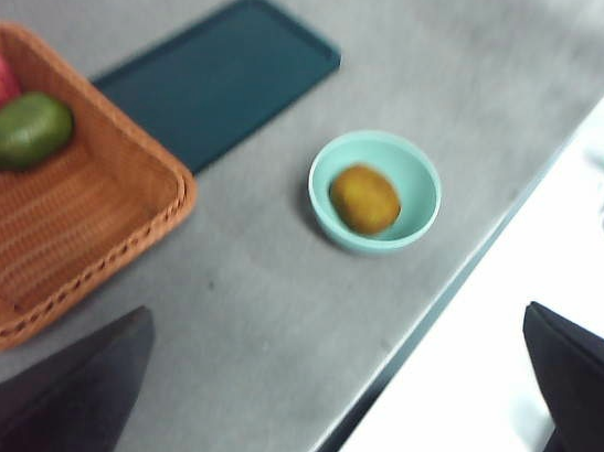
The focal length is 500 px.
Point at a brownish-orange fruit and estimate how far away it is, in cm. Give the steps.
Pixel: (366, 200)
Edge pixels: (345, 169), (384, 228)
Size in the image = sqrt((384 - 345)^2 + (228 - 169)^2) = 71 px
Physical size ≈ 6.9 cm
Depth = focal length * physical size / size in the image = 500 * 6.9 / 71 = 48.6 cm
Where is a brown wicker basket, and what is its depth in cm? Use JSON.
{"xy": [63, 224], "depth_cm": 43.9}
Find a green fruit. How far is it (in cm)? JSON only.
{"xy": [31, 126], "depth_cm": 43.2}
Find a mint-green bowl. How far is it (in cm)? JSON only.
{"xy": [390, 153], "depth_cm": 49.5}
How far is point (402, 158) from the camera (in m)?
0.49
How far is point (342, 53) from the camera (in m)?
0.62
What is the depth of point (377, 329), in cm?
43.6
